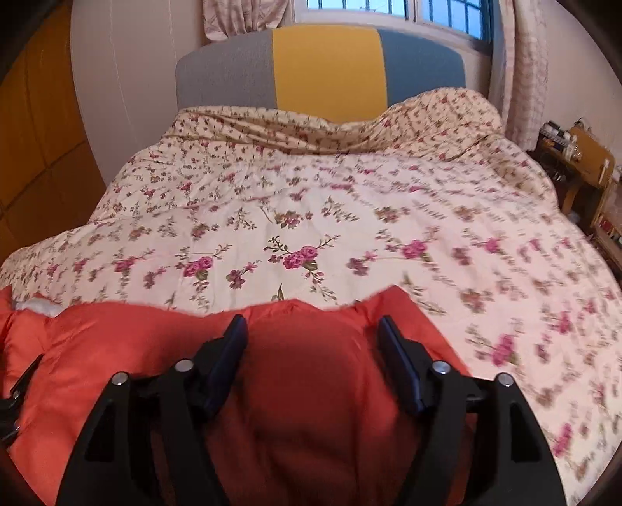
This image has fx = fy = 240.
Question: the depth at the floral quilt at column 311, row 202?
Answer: About 25 centimetres from the camera.

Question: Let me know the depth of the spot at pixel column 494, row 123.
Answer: Maybe 58 centimetres.

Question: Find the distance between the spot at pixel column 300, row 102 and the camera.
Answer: Around 66 centimetres.

